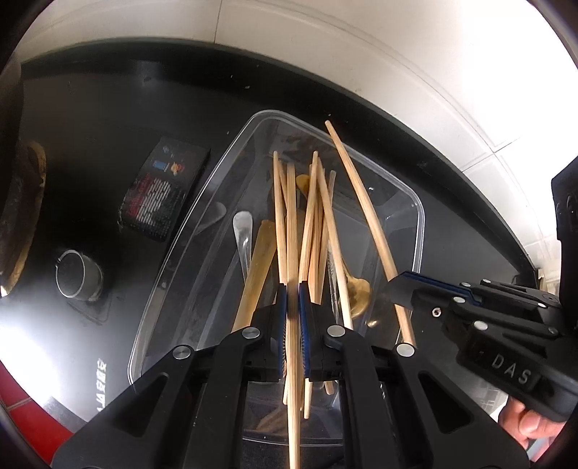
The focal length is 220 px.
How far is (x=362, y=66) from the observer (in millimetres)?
194

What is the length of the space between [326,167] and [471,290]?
0.545ft

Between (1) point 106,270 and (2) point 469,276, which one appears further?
(2) point 469,276

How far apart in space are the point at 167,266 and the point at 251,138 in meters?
0.12

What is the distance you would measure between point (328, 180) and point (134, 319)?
0.21 meters

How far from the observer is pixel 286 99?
245mm

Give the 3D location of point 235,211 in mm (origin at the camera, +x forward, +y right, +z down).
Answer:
(187, -45, -24)

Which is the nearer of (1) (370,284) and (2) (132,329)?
(2) (132,329)

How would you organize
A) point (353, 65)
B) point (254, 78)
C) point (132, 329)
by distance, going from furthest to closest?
1. point (254, 78)
2. point (353, 65)
3. point (132, 329)

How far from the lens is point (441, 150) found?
0.27m

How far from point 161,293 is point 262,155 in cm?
15.1

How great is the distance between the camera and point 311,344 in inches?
2.87

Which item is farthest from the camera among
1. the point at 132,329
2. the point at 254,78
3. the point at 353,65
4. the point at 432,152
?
the point at 432,152

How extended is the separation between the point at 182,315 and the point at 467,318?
185 mm

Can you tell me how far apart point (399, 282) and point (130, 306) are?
0.629 ft

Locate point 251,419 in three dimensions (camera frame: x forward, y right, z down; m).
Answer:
(0.146, -0.032, 0.155)

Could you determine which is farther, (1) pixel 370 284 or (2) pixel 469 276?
(2) pixel 469 276

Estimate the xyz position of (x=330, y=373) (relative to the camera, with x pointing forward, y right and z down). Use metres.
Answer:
(0.063, 0.014, 0.043)

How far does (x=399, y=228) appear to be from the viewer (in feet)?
0.74

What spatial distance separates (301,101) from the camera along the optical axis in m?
0.25

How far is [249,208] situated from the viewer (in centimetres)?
19.3

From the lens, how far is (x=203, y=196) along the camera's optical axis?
14.0 centimetres

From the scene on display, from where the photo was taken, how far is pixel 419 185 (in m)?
0.29
